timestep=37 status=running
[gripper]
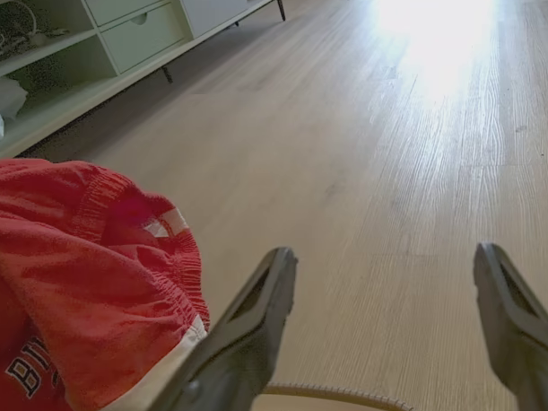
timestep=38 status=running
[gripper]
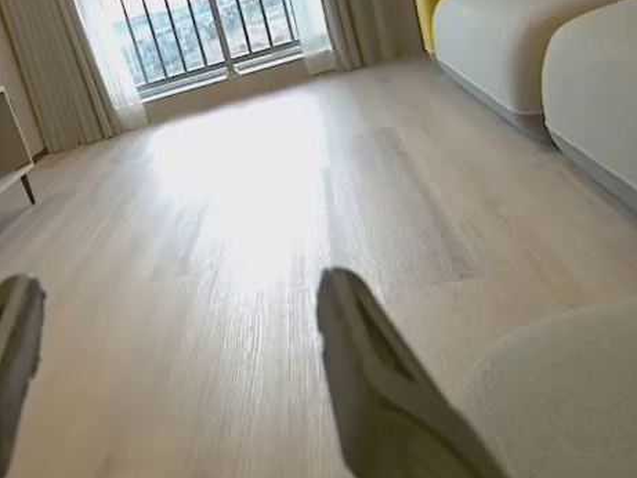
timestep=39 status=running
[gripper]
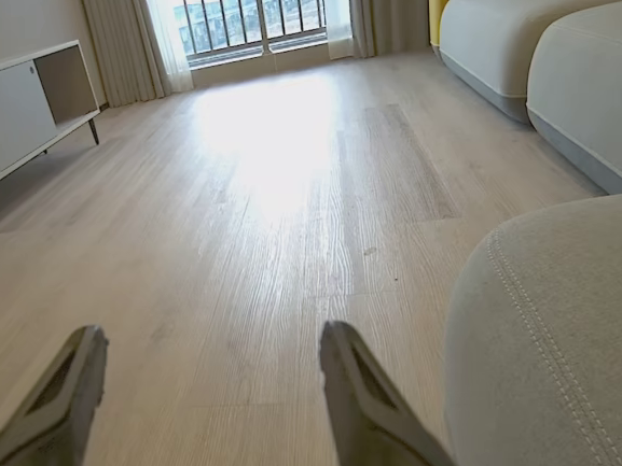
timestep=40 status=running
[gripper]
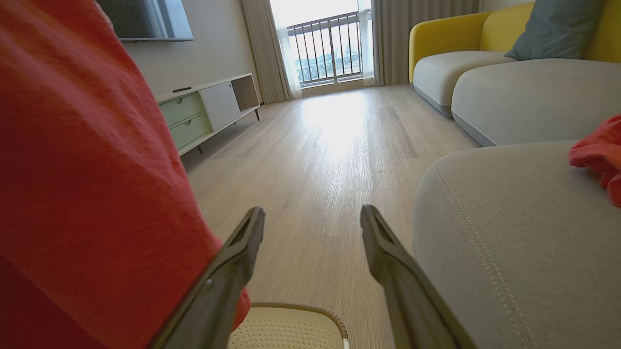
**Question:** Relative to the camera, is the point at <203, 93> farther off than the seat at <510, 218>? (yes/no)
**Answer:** Yes.

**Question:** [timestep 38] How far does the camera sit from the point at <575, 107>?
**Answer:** 1.46 meters.

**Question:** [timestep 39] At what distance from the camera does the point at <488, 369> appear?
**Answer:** 0.43 meters.

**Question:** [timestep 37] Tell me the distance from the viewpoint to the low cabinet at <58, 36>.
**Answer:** 1.49 meters.

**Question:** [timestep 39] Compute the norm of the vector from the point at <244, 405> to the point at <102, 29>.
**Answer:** 3.20 meters.

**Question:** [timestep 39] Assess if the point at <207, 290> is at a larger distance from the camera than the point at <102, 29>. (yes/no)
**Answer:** No.

